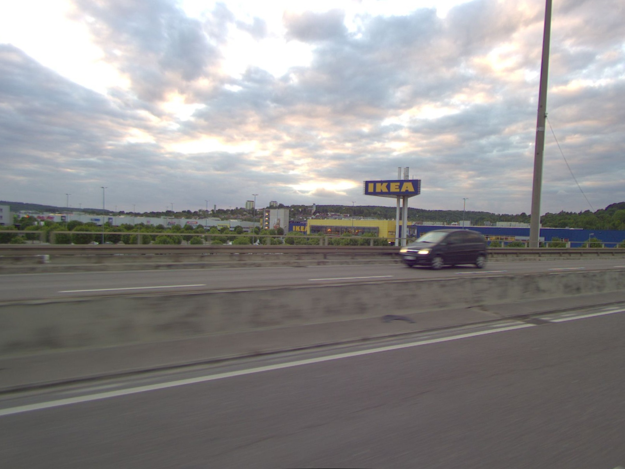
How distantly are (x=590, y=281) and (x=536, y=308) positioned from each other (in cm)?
356

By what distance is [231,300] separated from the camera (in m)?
5.42

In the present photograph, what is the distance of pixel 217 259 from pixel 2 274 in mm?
6192

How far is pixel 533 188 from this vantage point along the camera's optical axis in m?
32.8

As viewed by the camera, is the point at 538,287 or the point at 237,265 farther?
the point at 237,265

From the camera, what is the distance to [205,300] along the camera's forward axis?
17.2ft

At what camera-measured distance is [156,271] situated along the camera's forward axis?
12482mm

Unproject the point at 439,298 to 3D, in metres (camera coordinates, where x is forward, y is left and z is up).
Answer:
(7.20, -2.42, -1.17)

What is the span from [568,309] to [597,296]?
6.84ft

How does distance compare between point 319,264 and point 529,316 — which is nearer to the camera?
point 529,316

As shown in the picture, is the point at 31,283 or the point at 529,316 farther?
the point at 31,283

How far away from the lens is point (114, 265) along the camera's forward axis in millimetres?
12567

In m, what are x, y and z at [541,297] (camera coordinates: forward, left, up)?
(8.66, -5.33, -1.40)

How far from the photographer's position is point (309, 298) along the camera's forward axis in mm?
5970

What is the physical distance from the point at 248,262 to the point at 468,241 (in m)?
9.06

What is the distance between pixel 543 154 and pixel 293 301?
3399cm

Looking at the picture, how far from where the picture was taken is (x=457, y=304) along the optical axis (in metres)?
7.40

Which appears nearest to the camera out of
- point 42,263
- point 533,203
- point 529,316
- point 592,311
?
point 529,316

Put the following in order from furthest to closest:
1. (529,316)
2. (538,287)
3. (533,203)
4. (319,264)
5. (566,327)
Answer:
(533,203) > (319,264) > (538,287) > (529,316) > (566,327)

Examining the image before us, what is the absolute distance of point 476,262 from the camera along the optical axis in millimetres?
16149

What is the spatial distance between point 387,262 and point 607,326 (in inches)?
448

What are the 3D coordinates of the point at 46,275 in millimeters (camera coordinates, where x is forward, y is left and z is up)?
(11008, 7335, -1105)

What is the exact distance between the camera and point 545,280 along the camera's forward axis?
887 centimetres
